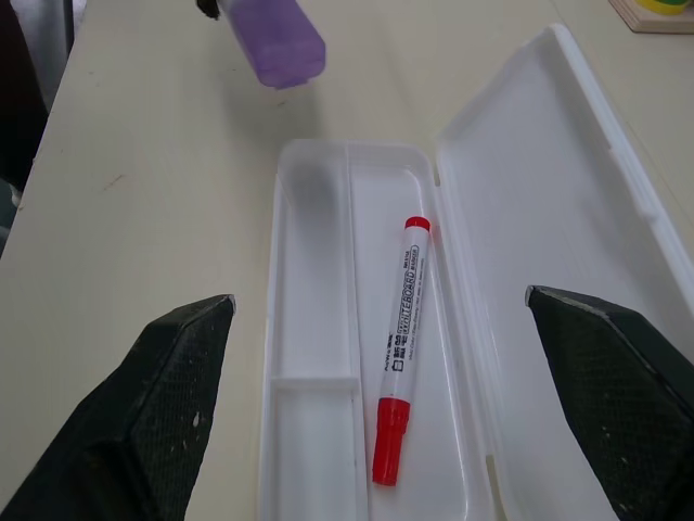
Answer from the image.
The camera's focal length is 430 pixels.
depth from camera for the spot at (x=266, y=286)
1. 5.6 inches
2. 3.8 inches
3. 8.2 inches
3

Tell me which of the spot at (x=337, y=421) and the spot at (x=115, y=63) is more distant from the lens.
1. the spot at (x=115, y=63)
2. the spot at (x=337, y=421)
1

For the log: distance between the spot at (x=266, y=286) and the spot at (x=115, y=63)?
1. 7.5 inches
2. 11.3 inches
1

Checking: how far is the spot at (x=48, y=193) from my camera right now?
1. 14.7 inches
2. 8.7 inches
2

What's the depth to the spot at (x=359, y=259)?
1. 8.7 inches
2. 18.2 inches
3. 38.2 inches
1

